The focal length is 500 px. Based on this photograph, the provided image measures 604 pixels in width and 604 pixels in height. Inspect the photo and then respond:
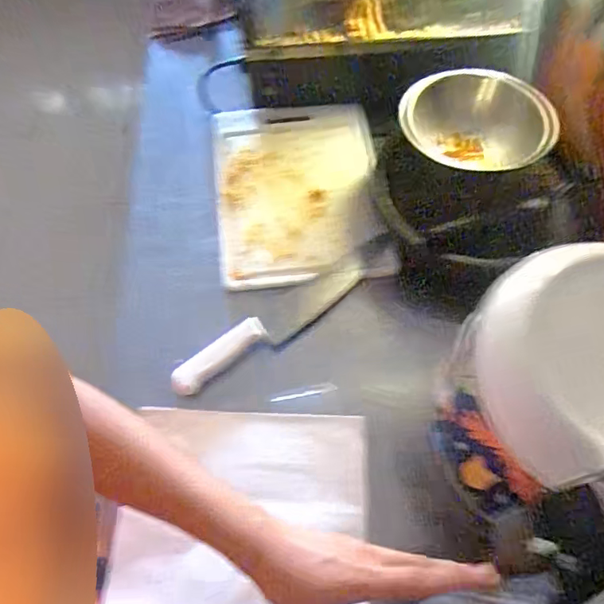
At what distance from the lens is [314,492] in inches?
21.73

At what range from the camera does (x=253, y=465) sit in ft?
1.865

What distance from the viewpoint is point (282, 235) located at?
2.395ft

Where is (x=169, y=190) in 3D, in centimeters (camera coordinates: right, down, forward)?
(-21.3, -17.8, 79.9)

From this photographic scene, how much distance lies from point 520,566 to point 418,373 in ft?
1.085

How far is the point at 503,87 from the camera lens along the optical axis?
0.697m

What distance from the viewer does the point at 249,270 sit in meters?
0.702

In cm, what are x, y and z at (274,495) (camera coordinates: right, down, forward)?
(-3.1, 21.5, 55.0)

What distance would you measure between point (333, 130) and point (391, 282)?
0.972 ft

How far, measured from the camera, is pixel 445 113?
0.731 m

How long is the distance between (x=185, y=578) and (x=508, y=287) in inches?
17.18

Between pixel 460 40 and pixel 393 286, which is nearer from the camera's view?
pixel 393 286

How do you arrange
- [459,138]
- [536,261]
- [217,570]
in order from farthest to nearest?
[459,138]
[217,570]
[536,261]

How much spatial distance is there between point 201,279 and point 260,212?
135 millimetres

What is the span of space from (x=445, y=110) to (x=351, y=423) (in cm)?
46.2

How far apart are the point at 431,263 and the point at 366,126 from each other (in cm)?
27.4

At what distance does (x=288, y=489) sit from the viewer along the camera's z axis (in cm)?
55.4

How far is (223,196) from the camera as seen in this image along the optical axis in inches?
30.35

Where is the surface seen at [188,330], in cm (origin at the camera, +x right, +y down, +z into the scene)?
(-15.5, 3.9, 67.5)

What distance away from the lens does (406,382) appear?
24.30 inches

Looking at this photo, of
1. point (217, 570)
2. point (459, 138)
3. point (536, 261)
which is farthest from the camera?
point (459, 138)

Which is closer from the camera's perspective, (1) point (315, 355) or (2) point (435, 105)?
(1) point (315, 355)

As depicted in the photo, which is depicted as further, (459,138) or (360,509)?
(459,138)
